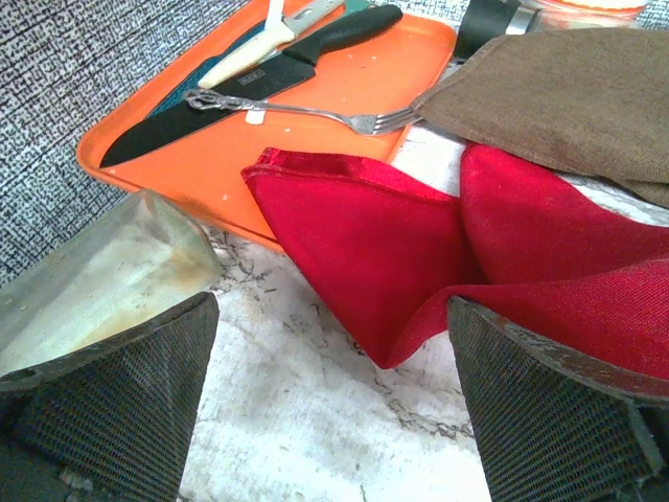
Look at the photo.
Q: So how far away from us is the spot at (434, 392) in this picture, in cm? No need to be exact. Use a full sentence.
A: The distance from the camera to the spot at (434, 392) is 21 centimetres.
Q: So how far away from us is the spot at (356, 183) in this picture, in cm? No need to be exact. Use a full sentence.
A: The distance from the camera to the spot at (356, 183) is 26 centimetres.
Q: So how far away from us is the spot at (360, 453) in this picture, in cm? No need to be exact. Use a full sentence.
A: The distance from the camera to the spot at (360, 453) is 20 centimetres.
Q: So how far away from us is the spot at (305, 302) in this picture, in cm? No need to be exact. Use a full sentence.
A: The distance from the camera to the spot at (305, 302) is 24 centimetres.
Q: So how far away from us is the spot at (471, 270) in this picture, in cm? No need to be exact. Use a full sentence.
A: The distance from the camera to the spot at (471, 270) is 24 centimetres.
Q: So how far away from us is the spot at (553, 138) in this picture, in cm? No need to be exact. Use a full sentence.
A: The distance from the camera to the spot at (553, 138) is 26 centimetres.
